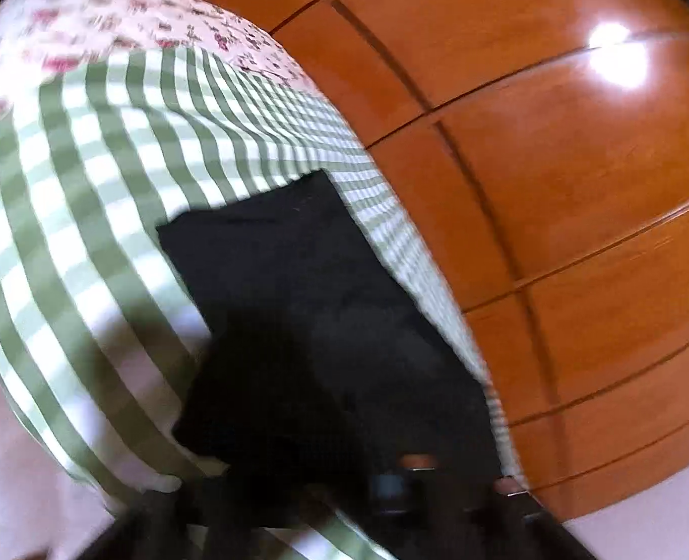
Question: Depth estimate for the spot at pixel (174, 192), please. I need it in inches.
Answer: about 4.8in

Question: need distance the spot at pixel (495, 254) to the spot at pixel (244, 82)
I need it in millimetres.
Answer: about 507mm

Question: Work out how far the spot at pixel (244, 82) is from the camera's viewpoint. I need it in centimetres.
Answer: about 24.5cm

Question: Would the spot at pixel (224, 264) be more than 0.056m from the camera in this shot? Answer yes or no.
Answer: yes

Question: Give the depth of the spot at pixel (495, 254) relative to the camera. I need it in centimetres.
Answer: about 54.5cm

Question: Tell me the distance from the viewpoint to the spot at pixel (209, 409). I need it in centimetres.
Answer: about 9.5cm

